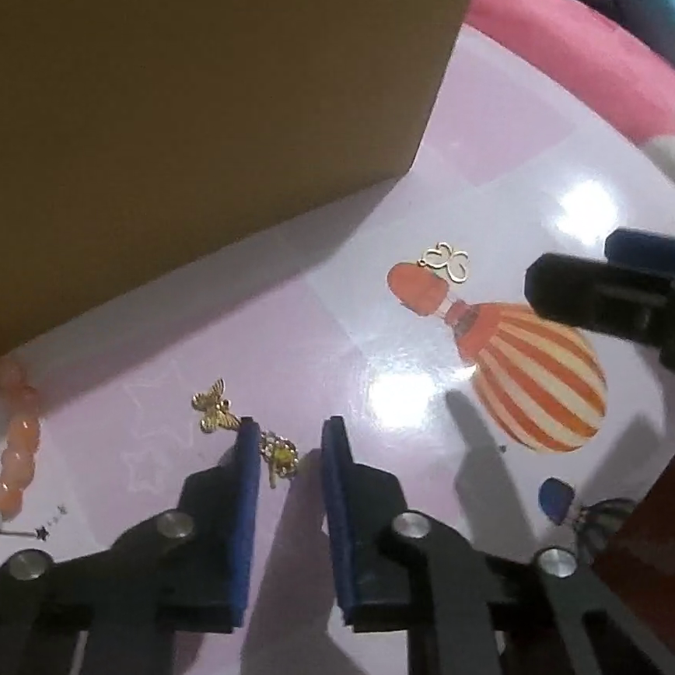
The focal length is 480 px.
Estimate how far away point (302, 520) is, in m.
0.119
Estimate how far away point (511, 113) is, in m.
0.232
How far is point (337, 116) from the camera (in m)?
0.141
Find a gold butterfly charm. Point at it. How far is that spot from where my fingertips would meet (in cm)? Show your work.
Where the fingertips would meet: at (282, 445), depth: about 13.1 cm
Gold butterfly charm: at (445, 258), depth: about 17.4 cm
Forward = object depth - fingertip depth = 17.4 - 13.1 = 4.3 cm
Right of the fingertips: about 6.2 cm
Down from the fingertips: about -5.9 cm
Total distance = sqrt(forward^2 + right^2 + down^2) = sqrt(4.3^2 + 6.2^2 + (-5.9)^2) = 9.6 cm
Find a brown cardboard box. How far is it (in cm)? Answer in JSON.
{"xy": [159, 65], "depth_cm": 9.0}
